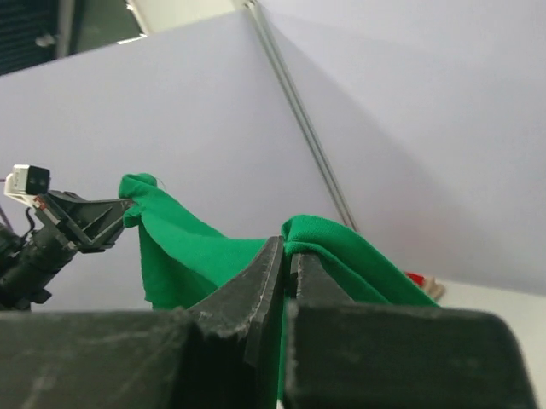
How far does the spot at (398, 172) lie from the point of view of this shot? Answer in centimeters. The spot at (398, 172) is at a depth of 96.6 cm.
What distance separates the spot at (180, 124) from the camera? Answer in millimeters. The distance from the camera to the spot at (180, 124) is 972 mm.
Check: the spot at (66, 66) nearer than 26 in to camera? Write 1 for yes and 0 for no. 0
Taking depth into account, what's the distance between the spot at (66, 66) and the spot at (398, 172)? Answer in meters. From the spot at (66, 66) to the spot at (398, 172) it is 0.841 m.
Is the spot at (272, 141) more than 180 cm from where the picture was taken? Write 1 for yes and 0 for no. 0
